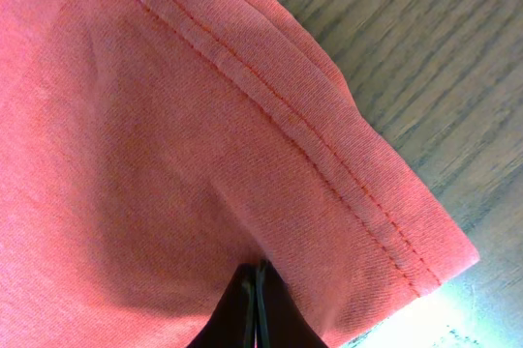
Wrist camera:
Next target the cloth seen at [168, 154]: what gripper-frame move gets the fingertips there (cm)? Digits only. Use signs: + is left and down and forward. [+2.6, -3.7, +1.5]
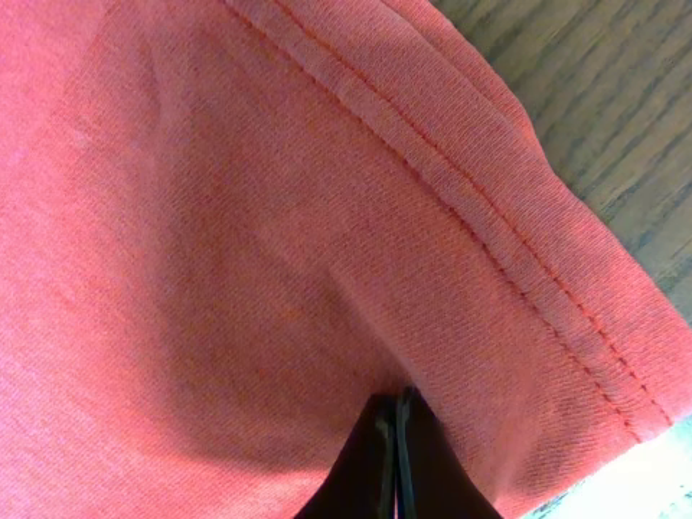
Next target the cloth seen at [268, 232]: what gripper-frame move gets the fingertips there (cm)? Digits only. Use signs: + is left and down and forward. [+2.4, -3.8, +1.2]
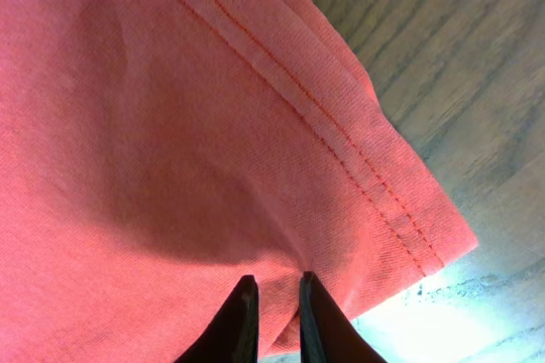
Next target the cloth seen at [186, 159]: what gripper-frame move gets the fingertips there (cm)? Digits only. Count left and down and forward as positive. [+2.7, -3.5, +2.1]
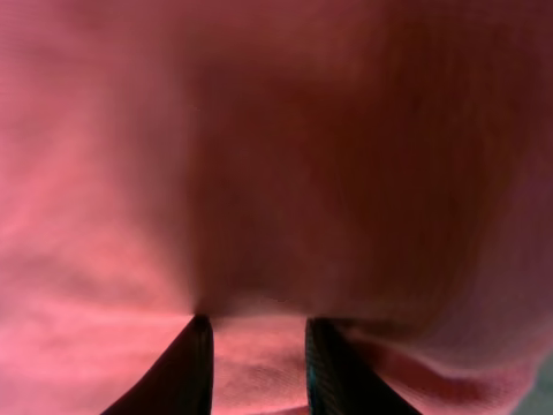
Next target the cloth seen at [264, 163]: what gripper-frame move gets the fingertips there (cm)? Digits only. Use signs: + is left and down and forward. [-0.2, -4.5, +0.7]
